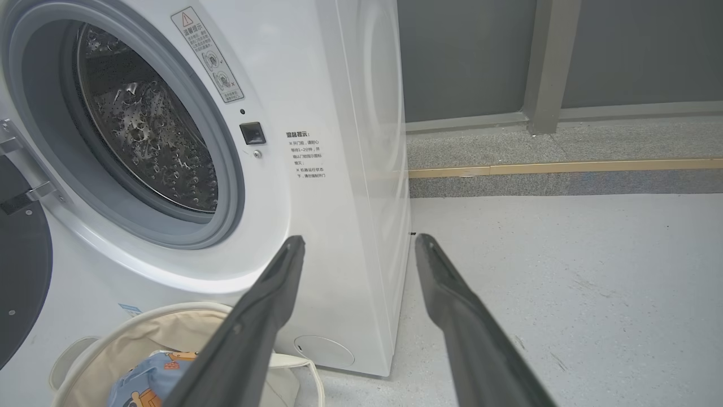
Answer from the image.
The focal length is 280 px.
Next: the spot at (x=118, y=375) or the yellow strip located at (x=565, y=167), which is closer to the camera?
spot at (x=118, y=375)
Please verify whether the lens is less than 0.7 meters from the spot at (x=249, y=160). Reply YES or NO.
YES
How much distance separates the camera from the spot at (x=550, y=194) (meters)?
0.894
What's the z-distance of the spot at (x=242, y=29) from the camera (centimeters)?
21.7
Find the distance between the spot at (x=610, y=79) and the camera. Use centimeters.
92.2
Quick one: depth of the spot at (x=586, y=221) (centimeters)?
78.0
